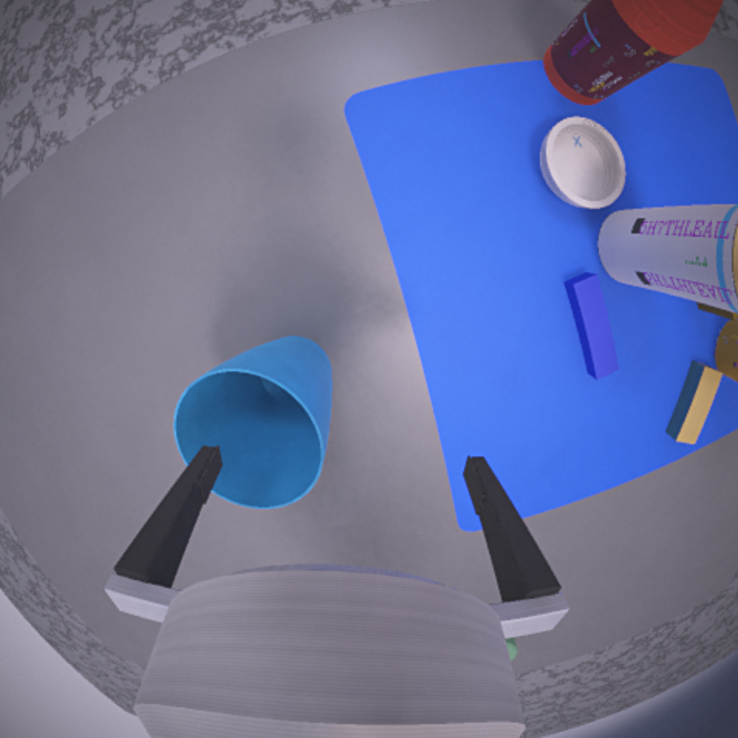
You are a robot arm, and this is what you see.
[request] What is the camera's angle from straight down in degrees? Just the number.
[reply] 18
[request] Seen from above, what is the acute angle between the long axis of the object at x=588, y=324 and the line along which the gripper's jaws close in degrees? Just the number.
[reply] 63
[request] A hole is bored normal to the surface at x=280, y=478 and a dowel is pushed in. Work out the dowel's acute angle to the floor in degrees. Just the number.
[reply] 4
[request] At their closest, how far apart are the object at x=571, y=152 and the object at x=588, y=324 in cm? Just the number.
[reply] 4.4
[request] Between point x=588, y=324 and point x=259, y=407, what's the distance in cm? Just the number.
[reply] 23.4
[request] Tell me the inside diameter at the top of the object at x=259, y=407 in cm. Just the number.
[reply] 7.2
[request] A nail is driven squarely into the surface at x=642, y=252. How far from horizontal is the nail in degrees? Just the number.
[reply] 0
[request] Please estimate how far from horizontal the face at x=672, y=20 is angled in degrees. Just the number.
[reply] 68
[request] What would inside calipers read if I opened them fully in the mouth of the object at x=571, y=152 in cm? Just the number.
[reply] 5.3
